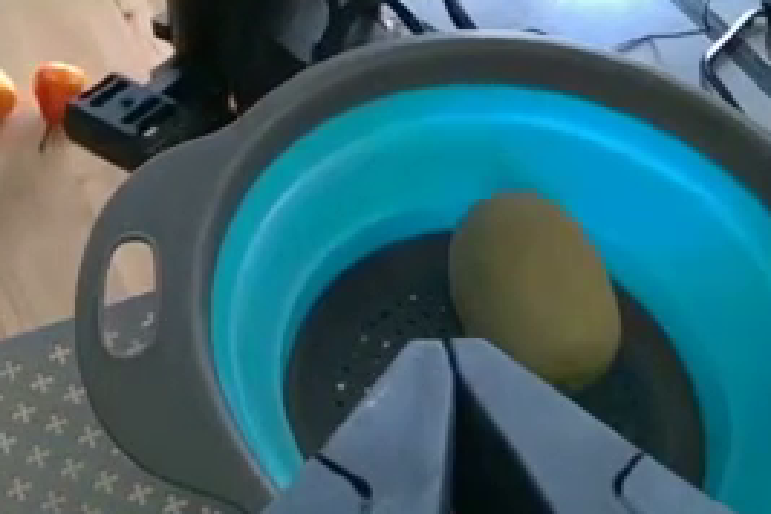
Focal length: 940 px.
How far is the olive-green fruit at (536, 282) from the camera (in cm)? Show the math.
Physical span ≈ 6.1 cm
Edge pixels: (457, 234), (620, 333)
Apparent span = sqrt((620 - 457)^2 + (333 - 234)^2) = 191 px
Depth = focal length * physical span / apparent span = 940 * 6.1 / 191 = 30.0 cm
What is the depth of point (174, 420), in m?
0.211
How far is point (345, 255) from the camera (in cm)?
31.7
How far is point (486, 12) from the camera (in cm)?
203.2
